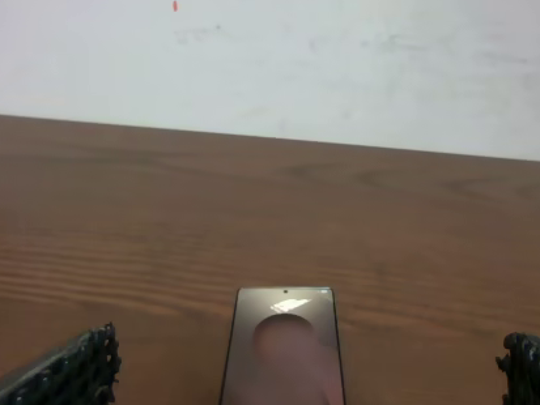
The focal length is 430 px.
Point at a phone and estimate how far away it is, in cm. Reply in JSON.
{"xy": [281, 399], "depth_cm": 26.3}
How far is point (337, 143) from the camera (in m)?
0.606
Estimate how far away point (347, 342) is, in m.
0.307
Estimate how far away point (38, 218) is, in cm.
40.0
